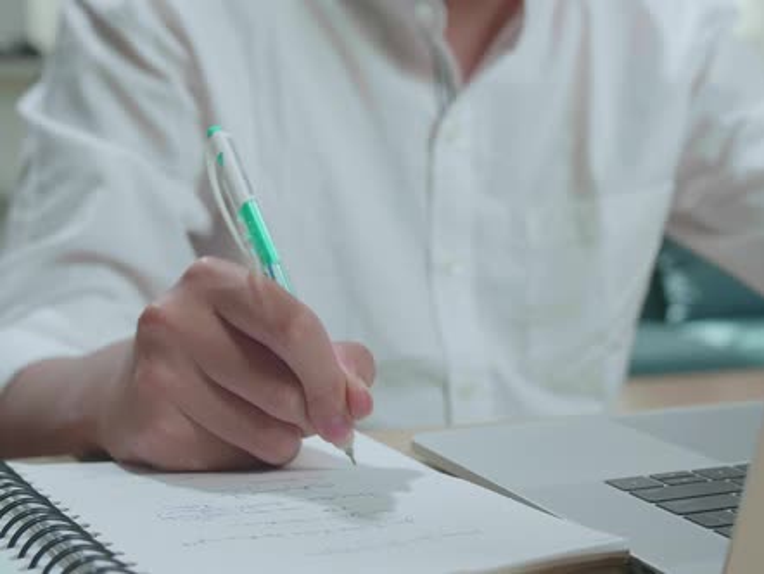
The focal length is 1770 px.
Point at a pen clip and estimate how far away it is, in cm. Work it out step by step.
Pixel: (229, 215)
Edge pixels: (206, 154), (253, 268)
Span in pixels = √((253 − 206)² + (268 − 154)²) = 123 px
Actual span ≈ 4.7 cm
Depth = focal length × actual span / span in pixels = 1770 × 4.7 / 123 = 67.6 cm
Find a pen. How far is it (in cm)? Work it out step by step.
Pixel: (244, 215)
Edge pixels: (210, 128), (355, 464)
Span in pixels = √((355 − 210)² + (464 − 128)²) = 366 px
Actual span ≈ 13.7 cm
Depth = focal length × actual span / span in pixels = 1770 × 13.7 / 366 = 66.3 cm
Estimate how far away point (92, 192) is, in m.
0.90
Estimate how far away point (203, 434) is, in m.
0.67
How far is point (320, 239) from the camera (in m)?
1.01
